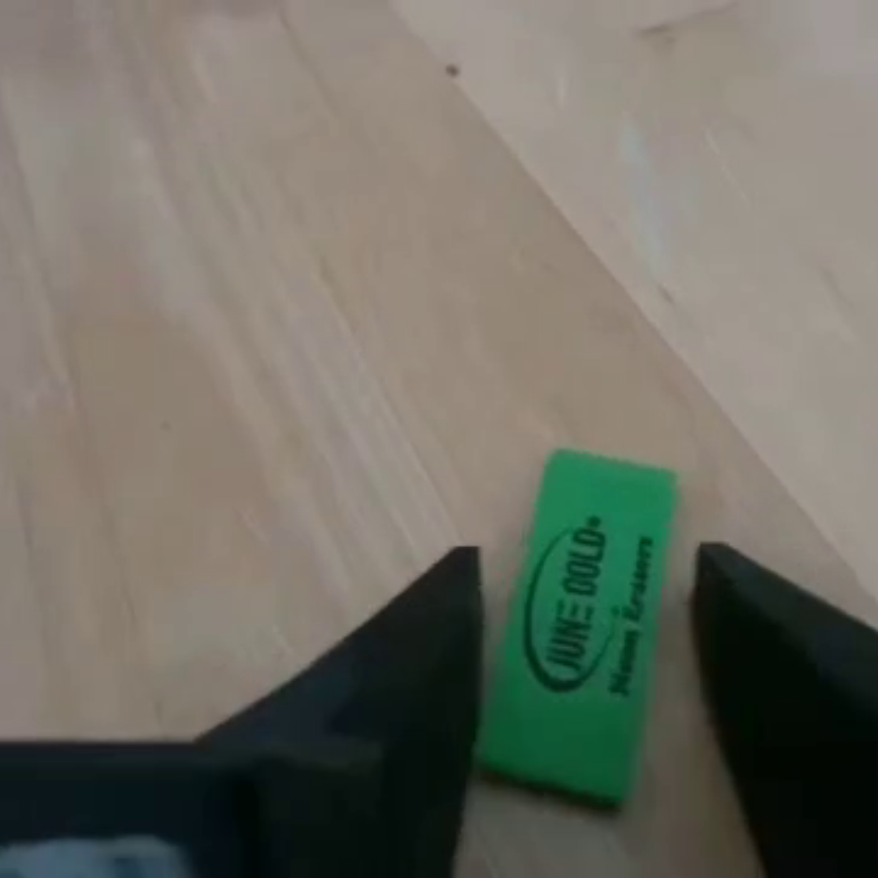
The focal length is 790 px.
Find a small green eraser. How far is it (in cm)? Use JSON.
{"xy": [584, 613], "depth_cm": 9.7}
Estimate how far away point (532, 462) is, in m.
0.113
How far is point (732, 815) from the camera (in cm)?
9.0
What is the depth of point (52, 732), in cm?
9.3
